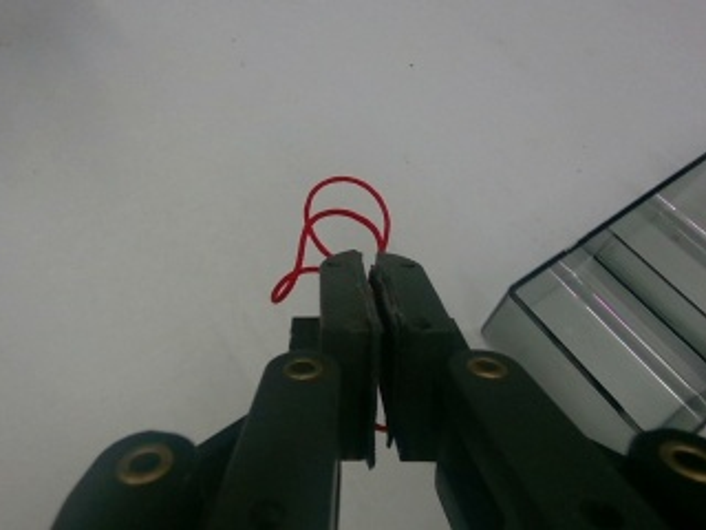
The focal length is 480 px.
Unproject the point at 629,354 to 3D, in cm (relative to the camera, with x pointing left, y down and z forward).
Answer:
(-10.3, 3.3, 18.4)

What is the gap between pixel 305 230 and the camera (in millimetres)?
202

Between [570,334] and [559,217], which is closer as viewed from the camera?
[570,334]

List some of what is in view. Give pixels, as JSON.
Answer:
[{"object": "thin red wire", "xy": [334, 226]}]

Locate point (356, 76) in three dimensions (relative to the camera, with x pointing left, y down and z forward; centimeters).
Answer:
(-0.1, -9.9, 25.2)

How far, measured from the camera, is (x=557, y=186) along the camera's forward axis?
0.22 m

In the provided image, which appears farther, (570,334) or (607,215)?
(607,215)

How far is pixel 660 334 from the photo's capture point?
0.613 feet

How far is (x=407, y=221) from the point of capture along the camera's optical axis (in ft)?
0.69

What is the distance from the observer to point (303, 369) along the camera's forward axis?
0.07 m

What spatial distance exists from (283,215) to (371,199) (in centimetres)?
4.0

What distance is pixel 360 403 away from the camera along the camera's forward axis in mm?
81

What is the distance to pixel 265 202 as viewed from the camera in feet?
0.69

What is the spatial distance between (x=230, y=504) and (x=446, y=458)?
3.8 cm

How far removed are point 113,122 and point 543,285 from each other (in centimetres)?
21.0

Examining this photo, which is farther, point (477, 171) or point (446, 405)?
point (477, 171)

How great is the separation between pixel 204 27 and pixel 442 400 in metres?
0.26

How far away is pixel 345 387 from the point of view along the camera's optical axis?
7.9cm
